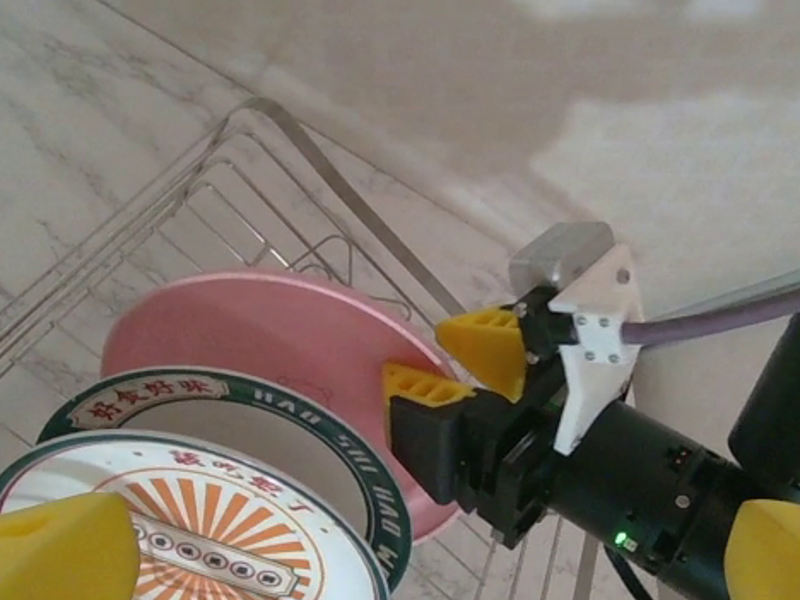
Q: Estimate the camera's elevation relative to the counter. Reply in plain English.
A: It's 39.8 centimetres up.
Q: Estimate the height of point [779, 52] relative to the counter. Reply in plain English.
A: Its height is 32.5 centimetres.
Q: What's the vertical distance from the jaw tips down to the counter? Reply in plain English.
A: I'd estimate 32.8 centimetres.
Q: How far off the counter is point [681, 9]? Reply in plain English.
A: Its height is 29.0 centimetres.
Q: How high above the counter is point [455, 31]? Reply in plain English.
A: Its height is 16.2 centimetres.
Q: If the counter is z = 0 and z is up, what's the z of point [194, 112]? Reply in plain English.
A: It's 0.0 centimetres up.
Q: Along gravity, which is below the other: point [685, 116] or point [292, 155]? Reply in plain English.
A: Point [292, 155] is lower.
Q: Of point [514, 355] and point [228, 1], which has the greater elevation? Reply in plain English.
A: Point [514, 355] is higher.
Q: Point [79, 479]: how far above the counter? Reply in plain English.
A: Its height is 9.8 centimetres.
